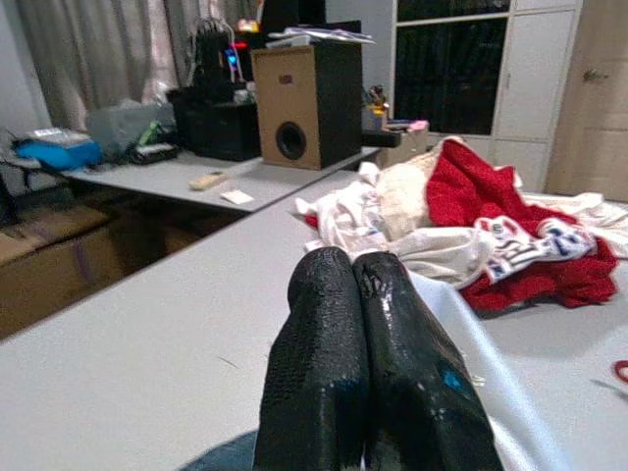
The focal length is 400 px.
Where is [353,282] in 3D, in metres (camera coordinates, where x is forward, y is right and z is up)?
(0.082, 0.008, -0.009)

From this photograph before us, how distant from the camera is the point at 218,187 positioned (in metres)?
1.05

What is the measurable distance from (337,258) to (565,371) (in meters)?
0.44

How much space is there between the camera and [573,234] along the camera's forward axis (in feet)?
1.61

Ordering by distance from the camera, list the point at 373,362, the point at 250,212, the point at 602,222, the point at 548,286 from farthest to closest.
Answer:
the point at 250,212, the point at 602,222, the point at 548,286, the point at 373,362

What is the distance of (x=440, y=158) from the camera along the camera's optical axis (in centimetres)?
67.6

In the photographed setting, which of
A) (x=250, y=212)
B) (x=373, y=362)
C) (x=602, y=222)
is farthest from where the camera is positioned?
(x=250, y=212)

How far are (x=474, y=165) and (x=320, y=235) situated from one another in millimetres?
292

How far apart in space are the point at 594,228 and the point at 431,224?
306 millimetres

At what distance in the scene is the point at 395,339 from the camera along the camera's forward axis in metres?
0.06

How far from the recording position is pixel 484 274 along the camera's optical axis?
48.8 cm

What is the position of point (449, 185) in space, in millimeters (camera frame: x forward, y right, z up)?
(630, 215, 86)

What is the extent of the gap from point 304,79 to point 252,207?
40.6 centimetres

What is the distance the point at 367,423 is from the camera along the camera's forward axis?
0.06 meters

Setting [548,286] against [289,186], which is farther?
[289,186]

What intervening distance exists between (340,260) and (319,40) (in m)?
1.14

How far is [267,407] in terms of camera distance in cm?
6.1

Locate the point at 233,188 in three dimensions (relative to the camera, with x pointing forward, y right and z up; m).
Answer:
(1.037, -0.214, 0.133)

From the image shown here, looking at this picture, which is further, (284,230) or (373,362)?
(284,230)

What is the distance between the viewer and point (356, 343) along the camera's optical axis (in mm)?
65

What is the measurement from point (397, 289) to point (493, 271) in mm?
452

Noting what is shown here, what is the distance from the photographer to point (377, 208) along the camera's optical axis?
668mm

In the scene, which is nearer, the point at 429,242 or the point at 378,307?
the point at 378,307
